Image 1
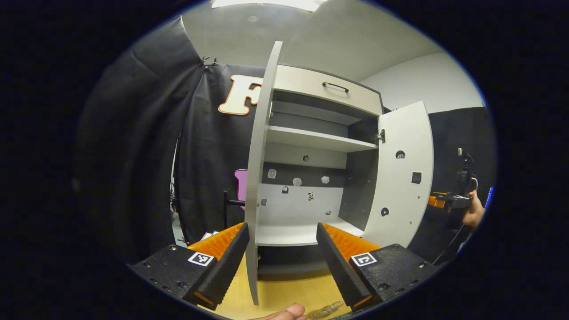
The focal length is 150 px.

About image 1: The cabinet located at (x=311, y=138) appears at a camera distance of 509 mm.
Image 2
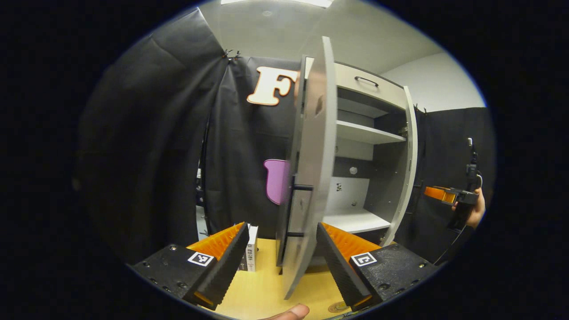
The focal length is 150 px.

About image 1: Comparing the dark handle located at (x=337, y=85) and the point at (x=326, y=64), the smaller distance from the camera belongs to the dark handle located at (x=337, y=85).
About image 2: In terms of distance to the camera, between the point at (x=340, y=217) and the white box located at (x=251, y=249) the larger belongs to the point at (x=340, y=217).
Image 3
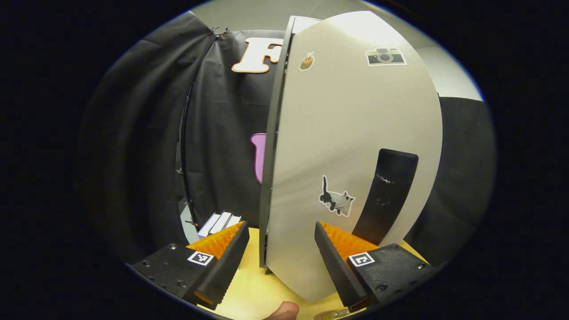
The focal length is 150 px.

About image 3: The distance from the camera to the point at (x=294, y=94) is 223 mm.
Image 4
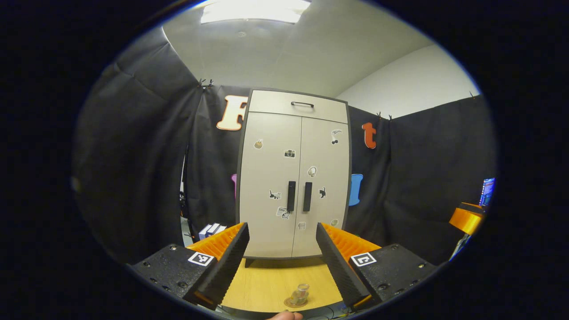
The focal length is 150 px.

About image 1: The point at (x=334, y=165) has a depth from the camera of 732 mm.
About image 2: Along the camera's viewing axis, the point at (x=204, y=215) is 653 mm out.
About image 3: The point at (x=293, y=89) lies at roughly 226 mm from the camera.
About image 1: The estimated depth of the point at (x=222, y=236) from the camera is 107 mm.
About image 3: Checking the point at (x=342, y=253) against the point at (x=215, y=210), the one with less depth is the point at (x=342, y=253).
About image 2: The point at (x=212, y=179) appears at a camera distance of 670 mm.
